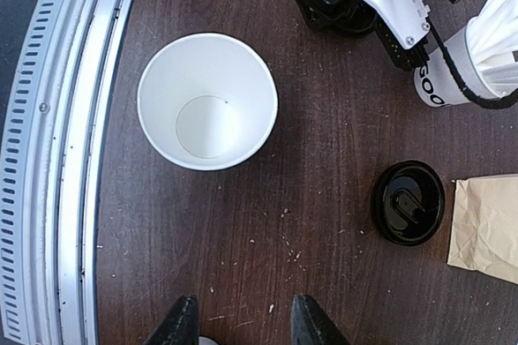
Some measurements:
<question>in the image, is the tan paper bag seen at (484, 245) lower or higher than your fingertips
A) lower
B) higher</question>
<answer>B) higher</answer>
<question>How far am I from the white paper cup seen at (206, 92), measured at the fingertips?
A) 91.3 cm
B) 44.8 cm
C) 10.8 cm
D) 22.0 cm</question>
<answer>D) 22.0 cm</answer>
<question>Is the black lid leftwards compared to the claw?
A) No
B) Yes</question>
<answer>A) No</answer>
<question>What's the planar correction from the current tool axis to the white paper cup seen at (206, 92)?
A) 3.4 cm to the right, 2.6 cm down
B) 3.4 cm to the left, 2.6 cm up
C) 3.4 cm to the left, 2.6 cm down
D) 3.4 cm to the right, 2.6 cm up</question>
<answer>B) 3.4 cm to the left, 2.6 cm up</answer>
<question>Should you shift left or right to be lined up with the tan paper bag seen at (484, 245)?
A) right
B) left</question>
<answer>A) right</answer>
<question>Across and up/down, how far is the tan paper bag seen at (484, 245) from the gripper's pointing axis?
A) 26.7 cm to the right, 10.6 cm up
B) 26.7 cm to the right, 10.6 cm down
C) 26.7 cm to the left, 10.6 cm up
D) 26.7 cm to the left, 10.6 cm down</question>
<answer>B) 26.7 cm to the right, 10.6 cm down</answer>
